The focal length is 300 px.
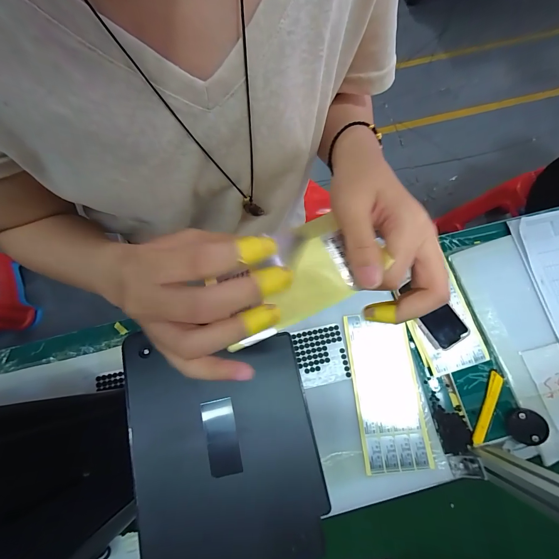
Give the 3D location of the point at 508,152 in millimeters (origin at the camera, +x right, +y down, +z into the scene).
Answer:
(1252, -691, 1640)

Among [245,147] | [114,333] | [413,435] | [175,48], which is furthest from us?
[114,333]

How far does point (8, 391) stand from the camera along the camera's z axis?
0.57 m

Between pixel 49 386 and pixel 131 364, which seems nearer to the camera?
pixel 131 364

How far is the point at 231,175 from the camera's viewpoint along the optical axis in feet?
0.86

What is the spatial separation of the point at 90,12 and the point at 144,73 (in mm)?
34

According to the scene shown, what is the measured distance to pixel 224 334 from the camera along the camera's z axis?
0.487ft

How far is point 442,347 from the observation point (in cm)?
58.3

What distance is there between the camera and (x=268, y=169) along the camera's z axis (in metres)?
0.27

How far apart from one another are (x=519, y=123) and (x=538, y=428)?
1.83 meters

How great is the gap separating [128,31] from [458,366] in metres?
0.67

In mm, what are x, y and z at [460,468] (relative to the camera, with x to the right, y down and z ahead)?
(318, 333, 528)

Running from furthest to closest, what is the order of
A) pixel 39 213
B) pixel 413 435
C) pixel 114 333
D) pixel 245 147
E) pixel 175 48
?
pixel 114 333
pixel 413 435
pixel 39 213
pixel 245 147
pixel 175 48

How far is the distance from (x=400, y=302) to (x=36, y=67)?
251 mm

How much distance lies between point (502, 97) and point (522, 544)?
1.98 metres

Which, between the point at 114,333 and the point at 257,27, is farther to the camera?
the point at 114,333

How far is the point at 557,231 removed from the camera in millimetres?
642

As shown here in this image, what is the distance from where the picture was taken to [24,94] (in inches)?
6.75

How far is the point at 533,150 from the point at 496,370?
63.15 inches

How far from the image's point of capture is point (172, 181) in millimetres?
245

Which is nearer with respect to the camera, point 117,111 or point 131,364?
point 117,111

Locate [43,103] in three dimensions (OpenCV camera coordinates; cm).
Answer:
(-13.9, -10.4, 17.7)

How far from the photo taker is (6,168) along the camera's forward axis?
0.733 ft
